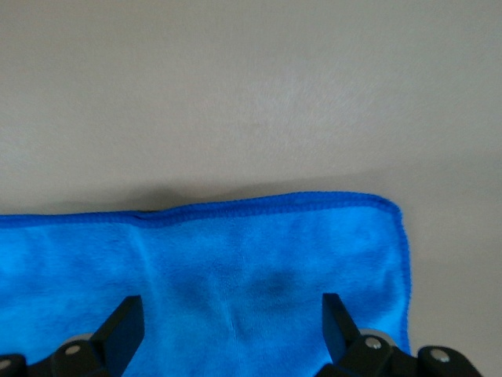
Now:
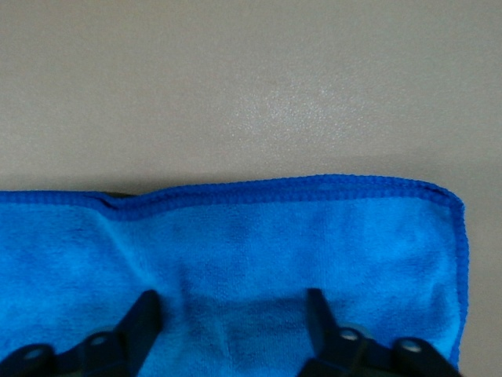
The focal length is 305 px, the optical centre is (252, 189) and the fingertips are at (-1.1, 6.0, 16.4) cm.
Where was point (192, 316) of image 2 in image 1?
[203, 302]
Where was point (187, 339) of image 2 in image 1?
[200, 319]
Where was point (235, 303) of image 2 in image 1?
[236, 290]
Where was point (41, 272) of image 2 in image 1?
[90, 274]
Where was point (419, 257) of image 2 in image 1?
[373, 251]
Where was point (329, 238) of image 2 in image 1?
[303, 239]
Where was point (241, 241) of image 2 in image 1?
[238, 244]
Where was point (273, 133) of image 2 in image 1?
[258, 161]
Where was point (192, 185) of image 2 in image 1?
[200, 203]
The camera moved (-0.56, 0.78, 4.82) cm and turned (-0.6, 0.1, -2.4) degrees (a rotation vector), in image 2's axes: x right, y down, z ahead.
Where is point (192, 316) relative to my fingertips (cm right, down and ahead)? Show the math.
Same point in image 1: (203, 302)
Lens distortion: small
With the camera's turn undone = (203, 302) rotated by (0.6, -0.1, 2.4) degrees = (198, 296)
Shift in y = 296 − 316 = -20 px
Pixels from centre = 296 − 189 = 107 px
Depth = (focal length × move down − pixels from centre × move ahead) ÷ shift = (305 × 0.78 − 107 × 4.82) ÷ (-20) = (237.9 − 515.74) ÷ (-20) = -277.84 ÷ (-20) = 13.9 cm
Right of the camera = (x − centre x) × depth ÷ focal length = (192 − 252) × 13.9 ÷ 305 = -2.7 cm
Down from the camera = (y − centre y) × depth ÷ focal length = (316 − 189) × 13.9 ÷ 305 = 5.8 cm
Offset = (right, down, depth) − fingertips = (-2.7, 5.8, 13.9) − (-1.1, 6.0, 16.4) = (-1.6, -0.2, -2.5) cm
Would closing now pinch that exact spot? yes
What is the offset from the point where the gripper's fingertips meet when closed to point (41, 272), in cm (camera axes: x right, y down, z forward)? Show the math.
Same point in image 1: (90, 274)
Lens distortion: small
With the camera's turn undone = (90, 274) rotated by (0.6, -0.1, 2.4) degrees = (86, 264)
Shift in x = 86 − 41 = 45 px
Pixels from centre = 86 − 252 = -166 px
Depth = (focal length × move right − pixels from centre × move ahead) ÷ shift = (305 × (-0.56) − (-166) × 4.82) ÷ 45 = (-170.8 − (-800.12)) ÷ 45 = 629.32 ÷ 45 = 14.0 cm
Right of the camera = (x − centre x) × depth ÷ focal length = (41 − 252) × 14.0 ÷ 305 = -9.7 cm
Down from the camera = (y − centre y) × depth ÷ focal length = (272 − 189) × 14.0 ÷ 305 = 3.8 cm
Offset = (right, down, depth) − fingertips = (-9.7, 3.8, 14.0) − (-1.1, 6.0, 16.4) = (-8.6, -2.2, -2.4) cm
Would closing now pinch that exact spot? no
